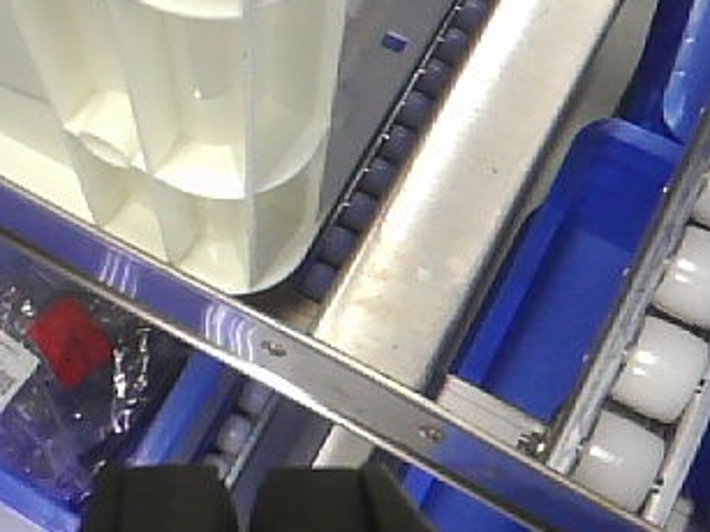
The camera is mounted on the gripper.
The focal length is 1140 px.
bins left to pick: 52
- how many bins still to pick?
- 52 bins
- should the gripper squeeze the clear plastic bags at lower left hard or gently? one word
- Gently
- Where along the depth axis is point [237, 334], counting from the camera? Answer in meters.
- 0.355 m
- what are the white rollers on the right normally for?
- Letting bins or boxes slide along
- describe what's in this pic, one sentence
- A close view of a rack with metal rails and roller tracks, a cream plastic container at upper left, blue bins, and clear plastic packaging with something red at lower left, with dark gripper fingers at the bottom edge.
